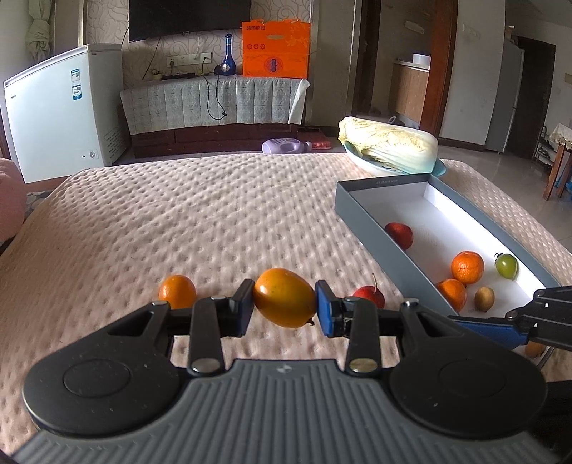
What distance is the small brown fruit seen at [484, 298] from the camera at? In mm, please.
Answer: I'd say 200 millimetres.
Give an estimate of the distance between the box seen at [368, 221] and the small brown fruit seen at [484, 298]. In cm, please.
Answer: Somewhere around 15.0 centimetres.
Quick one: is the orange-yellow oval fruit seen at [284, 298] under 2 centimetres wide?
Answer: No.
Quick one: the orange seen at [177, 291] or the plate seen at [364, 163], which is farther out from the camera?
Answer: That's the plate.
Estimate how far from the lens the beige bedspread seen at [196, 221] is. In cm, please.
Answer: Around 32.0 centimetres.
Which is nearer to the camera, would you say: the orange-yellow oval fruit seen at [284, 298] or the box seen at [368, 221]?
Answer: Going with the orange-yellow oval fruit.
